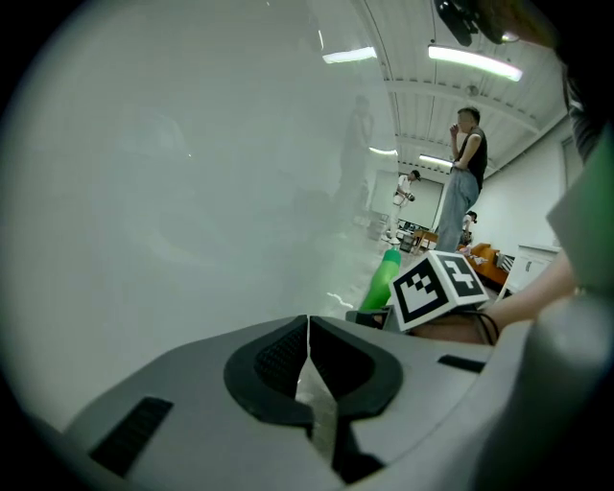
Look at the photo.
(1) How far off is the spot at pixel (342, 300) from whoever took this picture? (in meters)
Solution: 0.497 meters.
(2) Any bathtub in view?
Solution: No.
